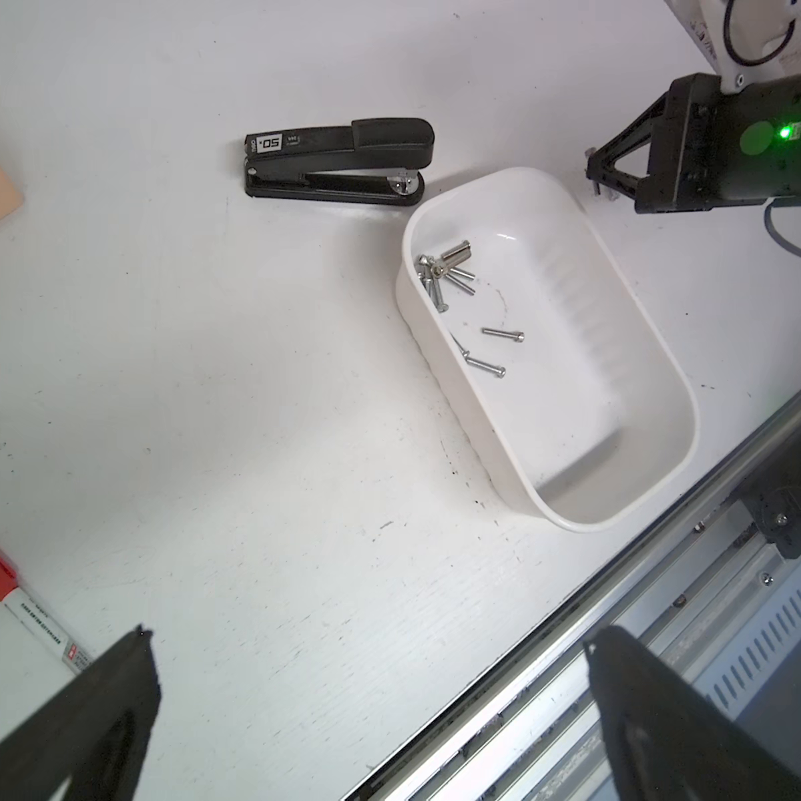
In which direction and by how much should the end effector translate sideways to align with the red-capped marker (millimeters)?
left 215
Project the fingertip-to-box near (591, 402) vector onto the approach axis: how long is it (millimeters)? Leave out the unit.
281
how far do the fingers have to go forward to get to the red-capped marker
(in millimeters) Leave out the unit.
125
How far left or right of the fingertips is the box (millimeters)?
right 184
